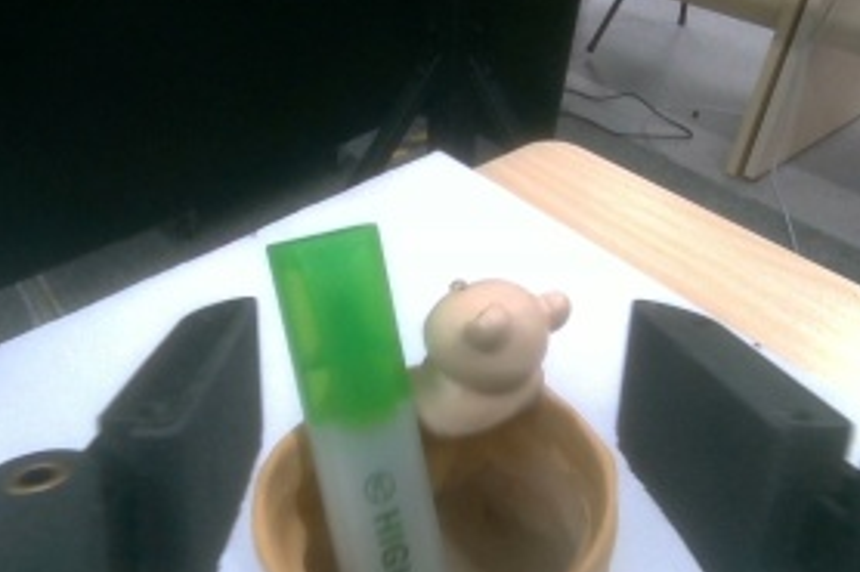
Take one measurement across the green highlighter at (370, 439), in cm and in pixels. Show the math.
True size ≈ 2.4 cm
Edges: (312, 452), (418, 430)
Size in pixels = √((418 - 312)² + (452 - 430)²) = 108 px
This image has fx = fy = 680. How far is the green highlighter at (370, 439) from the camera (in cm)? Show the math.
Distance = focal length × true size / size in pixels = 680 × 2.4 / 108 = 15.1 cm
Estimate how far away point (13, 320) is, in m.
1.35
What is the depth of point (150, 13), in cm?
101.6
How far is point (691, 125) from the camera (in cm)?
171.6
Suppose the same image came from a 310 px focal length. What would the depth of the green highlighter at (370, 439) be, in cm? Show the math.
Distance = focal length × true size / size in pixels = 310 × 2.4 / 108 = 6.9 cm
